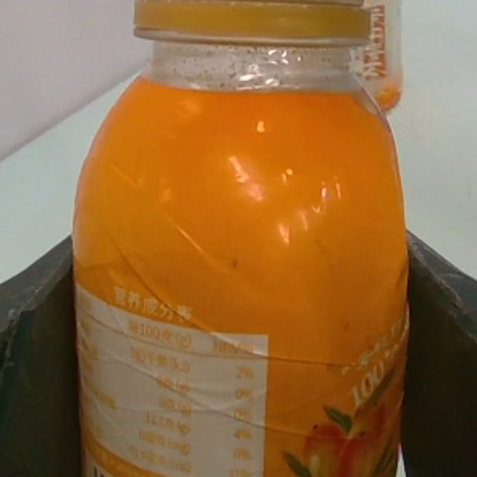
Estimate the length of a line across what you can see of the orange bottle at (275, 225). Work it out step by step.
Physical size ≈ 5.6 cm
Edges: (75, 225), (405, 225)
Apparent size = 405 - 75 = 330 px
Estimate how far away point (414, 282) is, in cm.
11.4
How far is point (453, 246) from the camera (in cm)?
51.7
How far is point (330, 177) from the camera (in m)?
0.098
